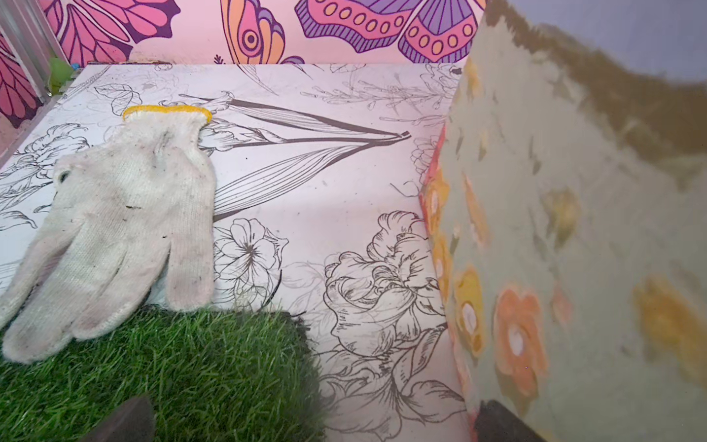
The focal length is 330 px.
Prompt: between the surface at 539,367 and the grey-white glove at pixel 123,227 which is further from camera
Reply in plain English.
Response: In this photo, of the surface at 539,367 and the grey-white glove at pixel 123,227, the more distant one is the grey-white glove at pixel 123,227.

Prompt: between the surface at 17,209 and the surface at 59,403 which is further from camera
Reply in plain English.
Response: In this photo, of the surface at 17,209 and the surface at 59,403, the more distant one is the surface at 17,209.

Prompt: between the surface at 247,48 and the surface at 288,128 which is further from camera
Reply in plain English.
Response: In this photo, of the surface at 247,48 and the surface at 288,128, the more distant one is the surface at 247,48.

Prompt: between the surface at 314,110 and the surface at 615,36 which is further from camera
Reply in plain English.
Response: In this photo, of the surface at 314,110 and the surface at 615,36, the more distant one is the surface at 314,110.

Prompt: What distance is there between the grey-white glove at pixel 123,227 and the surface at 314,110? Reply in plain English.
Response: A straight line from the grey-white glove at pixel 123,227 to the surface at 314,110 would be 19.3 centimetres long.

Prompt: How far apart, point to point, are the surface at 59,403 and the surface at 539,367? Reply in plain English.
Response: The surface at 539,367 lies at a distance from the surface at 59,403 of about 19.4 centimetres.

Prompt: Could you work out the distance between the surface at 288,128 and the surface at 247,48? Reply in plain English.
Response: The surface at 288,128 and the surface at 247,48 are 16.6 centimetres apart.

Prompt: Roughly how far is the surface at 615,36 from the surface at 17,209 in the actual scene? Reply in plain English.
Response: The straight-line distance between the surface at 615,36 and the surface at 17,209 is 32.6 centimetres.

